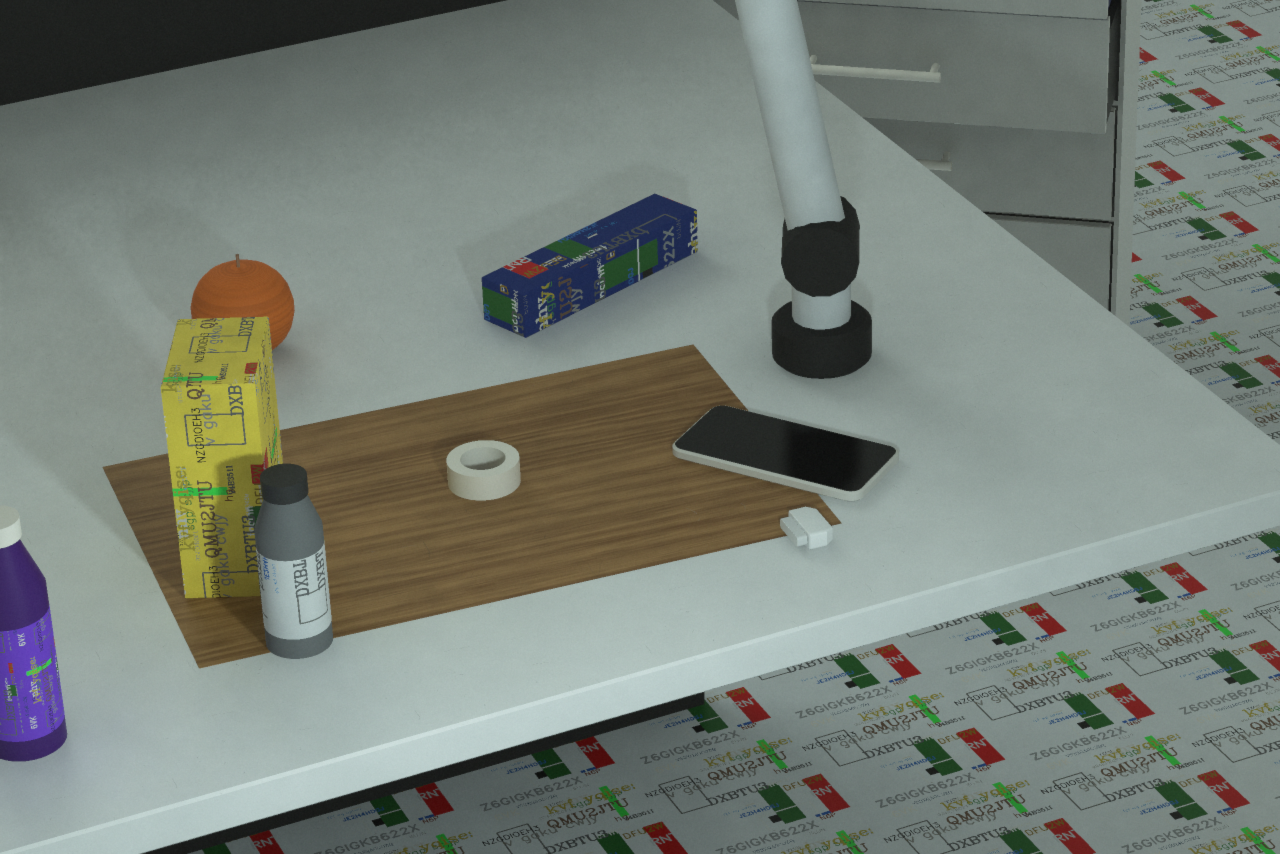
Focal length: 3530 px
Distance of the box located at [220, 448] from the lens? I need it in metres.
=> 2.3
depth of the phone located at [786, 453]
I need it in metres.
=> 2.5
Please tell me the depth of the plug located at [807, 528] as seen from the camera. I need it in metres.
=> 2.4
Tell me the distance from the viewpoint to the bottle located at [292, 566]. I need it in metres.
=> 2.3
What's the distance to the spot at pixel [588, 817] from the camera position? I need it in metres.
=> 3.5
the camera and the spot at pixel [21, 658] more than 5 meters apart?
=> Nope
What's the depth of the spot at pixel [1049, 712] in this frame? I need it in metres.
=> 3.7
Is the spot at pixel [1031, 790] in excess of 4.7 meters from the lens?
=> Nope
